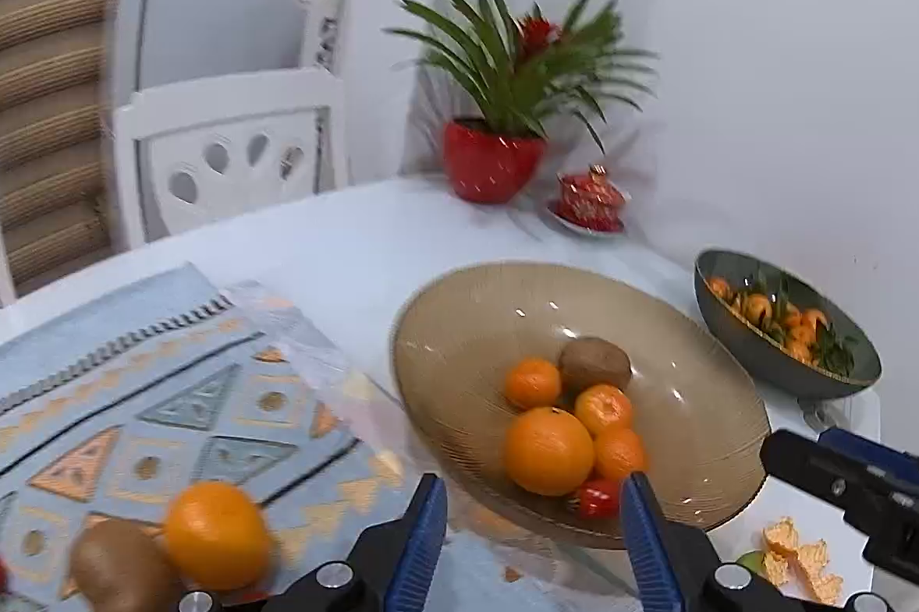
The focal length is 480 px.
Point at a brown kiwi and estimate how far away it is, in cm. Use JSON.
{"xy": [589, 362], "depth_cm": 36.8}
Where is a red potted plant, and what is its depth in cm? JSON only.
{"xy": [528, 69], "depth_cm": 54.3}
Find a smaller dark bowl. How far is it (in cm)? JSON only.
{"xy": [749, 344], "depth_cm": 44.5}
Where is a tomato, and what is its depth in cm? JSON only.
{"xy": [597, 499], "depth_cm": 29.0}
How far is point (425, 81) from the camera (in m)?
0.635
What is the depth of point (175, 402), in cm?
26.0
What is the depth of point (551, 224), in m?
0.698
